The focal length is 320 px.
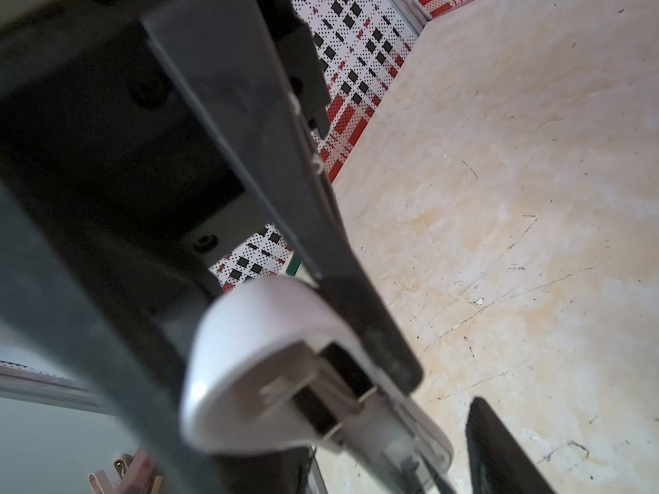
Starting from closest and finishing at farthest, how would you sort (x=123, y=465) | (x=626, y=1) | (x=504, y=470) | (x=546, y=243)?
(x=504, y=470) → (x=546, y=243) → (x=626, y=1) → (x=123, y=465)

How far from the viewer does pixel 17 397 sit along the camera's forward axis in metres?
0.68

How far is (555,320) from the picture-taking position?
0.22 metres

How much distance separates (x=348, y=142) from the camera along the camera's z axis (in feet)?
2.56

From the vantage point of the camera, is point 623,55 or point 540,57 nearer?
point 623,55

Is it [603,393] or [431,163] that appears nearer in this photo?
[603,393]

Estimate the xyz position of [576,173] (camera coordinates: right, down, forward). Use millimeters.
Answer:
(226, -63, 255)

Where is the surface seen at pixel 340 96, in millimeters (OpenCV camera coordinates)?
(32, -334, 749)

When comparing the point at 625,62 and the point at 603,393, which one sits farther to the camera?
the point at 625,62

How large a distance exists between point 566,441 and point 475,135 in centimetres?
33.2

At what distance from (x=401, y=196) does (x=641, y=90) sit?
0.29 metres

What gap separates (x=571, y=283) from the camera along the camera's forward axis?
8.77 inches

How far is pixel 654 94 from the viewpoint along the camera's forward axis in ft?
0.73

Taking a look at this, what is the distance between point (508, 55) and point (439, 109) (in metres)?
0.12

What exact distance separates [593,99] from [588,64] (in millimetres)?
53

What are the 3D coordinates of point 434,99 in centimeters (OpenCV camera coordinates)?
(18.2, -23.8, 51.9)

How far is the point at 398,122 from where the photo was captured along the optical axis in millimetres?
593

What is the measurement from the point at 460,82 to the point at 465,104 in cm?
6.4

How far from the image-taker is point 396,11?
0.73 meters

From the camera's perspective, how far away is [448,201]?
38.3 centimetres

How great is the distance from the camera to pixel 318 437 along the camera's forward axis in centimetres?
6.5

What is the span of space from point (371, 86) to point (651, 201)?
673mm

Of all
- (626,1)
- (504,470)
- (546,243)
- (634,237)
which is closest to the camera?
(504,470)
